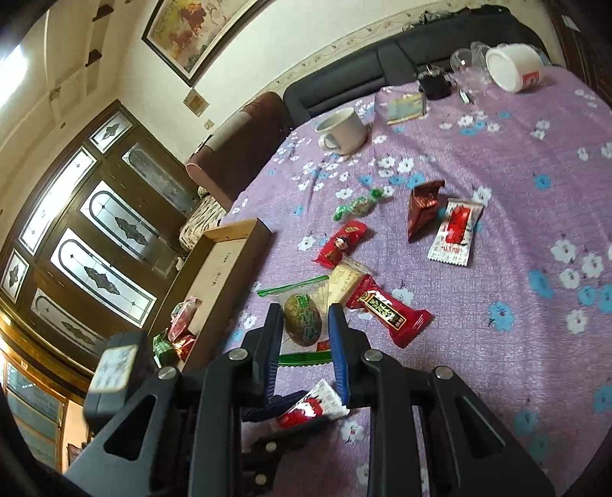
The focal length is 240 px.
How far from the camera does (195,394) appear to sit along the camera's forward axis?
6.4 cm

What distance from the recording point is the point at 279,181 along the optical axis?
491mm

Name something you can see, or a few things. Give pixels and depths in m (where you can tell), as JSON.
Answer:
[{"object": "shallow cardboard box", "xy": [226, 282], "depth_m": 0.303}, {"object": "white mug", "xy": [342, 129], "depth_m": 0.352}, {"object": "white cup", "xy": [515, 66]}]

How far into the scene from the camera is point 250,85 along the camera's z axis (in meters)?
1.615

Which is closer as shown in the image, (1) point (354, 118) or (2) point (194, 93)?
(1) point (354, 118)

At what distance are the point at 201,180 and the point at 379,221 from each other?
1.390 metres

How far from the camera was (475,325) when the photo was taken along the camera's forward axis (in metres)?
0.129

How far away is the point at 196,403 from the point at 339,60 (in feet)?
5.448

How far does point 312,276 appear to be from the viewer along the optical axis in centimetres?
26.4

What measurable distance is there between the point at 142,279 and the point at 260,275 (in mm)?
2978

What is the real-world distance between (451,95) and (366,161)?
0.249m

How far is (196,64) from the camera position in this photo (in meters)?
1.499

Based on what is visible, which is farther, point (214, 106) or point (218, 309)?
point (214, 106)

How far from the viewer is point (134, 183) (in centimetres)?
240.6

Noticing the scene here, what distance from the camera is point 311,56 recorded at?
1.238 m

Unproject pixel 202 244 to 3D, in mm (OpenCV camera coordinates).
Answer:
(-219, -18, 476)

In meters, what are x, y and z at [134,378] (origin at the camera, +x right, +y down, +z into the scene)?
(-0.076, 0.056, 0.074)

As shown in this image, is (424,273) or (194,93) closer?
(424,273)
